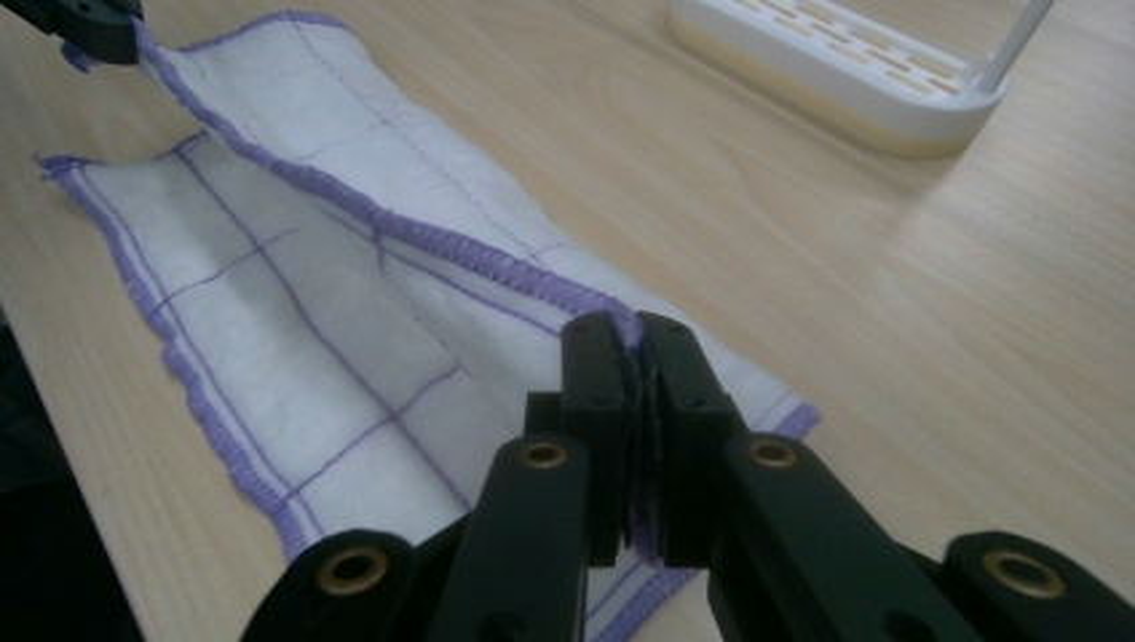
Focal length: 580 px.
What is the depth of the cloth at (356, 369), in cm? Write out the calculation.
Physical size ≈ 14.3 cm
Edge pixels: (251, 498), (511, 181)
Size in pixels = √((511 − 251)² + (498 − 181)²) = 410 px
Distance = focal length × physical size / size in pixels = 580 × 14.3 / 410 = 20.2 cm
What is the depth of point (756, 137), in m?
0.258
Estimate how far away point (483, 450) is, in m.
0.170
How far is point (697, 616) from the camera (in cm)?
14.6
